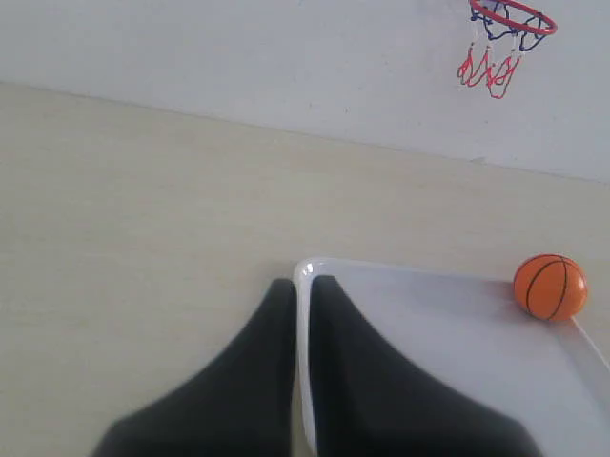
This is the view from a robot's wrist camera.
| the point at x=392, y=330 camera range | 15.2 inches |
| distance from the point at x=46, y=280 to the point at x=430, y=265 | 13.7 inches |
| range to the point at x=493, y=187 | 26.9 inches |
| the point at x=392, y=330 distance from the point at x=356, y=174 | 11.0 inches |
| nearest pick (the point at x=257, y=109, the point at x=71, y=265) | the point at x=71, y=265 |
